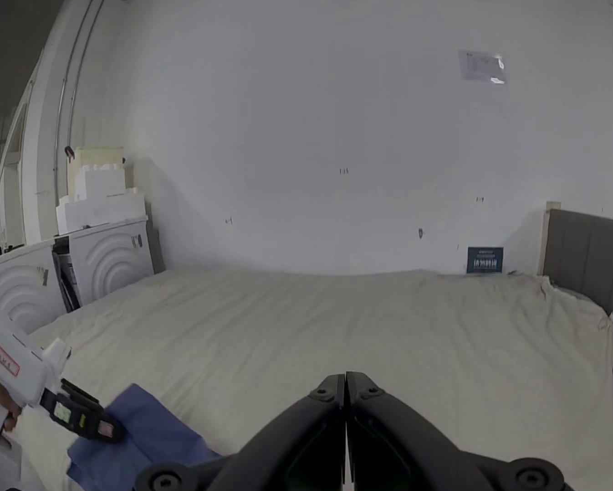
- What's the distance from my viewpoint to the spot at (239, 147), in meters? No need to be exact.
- 1.29 meters.
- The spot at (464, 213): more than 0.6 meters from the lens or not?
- Yep.
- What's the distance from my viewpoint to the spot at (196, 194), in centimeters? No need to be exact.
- 145 centimeters.
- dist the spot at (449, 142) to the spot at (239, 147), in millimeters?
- 1023 millimeters.
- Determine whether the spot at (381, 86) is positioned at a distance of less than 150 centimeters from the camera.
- Yep.
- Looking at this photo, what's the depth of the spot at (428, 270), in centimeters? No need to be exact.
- 108 centimeters.
